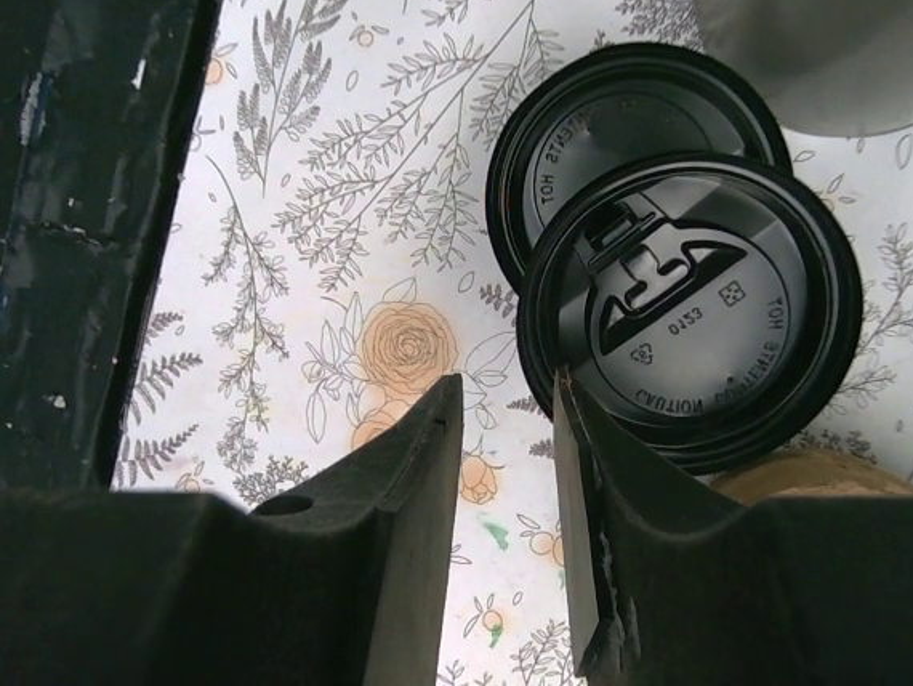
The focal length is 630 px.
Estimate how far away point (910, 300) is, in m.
0.21
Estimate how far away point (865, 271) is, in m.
0.21
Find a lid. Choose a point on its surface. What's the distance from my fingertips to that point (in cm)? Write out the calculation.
Where the fingertips would meet: at (507, 389), depth ≈ 14.9 cm
Lid: at (692, 286), depth ≈ 17.5 cm
Forward = object depth - fingertip depth = 17.5 - 14.9 = 2.6 cm
Right of the fingertips ≈ 5.1 cm
Down from the fingertips ≈ -2.5 cm
Straight-line distance = √(forward² + right² + down²) = √(2.6² + 5.1² + (-2.5)²) = 6.2 cm
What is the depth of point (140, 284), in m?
0.27
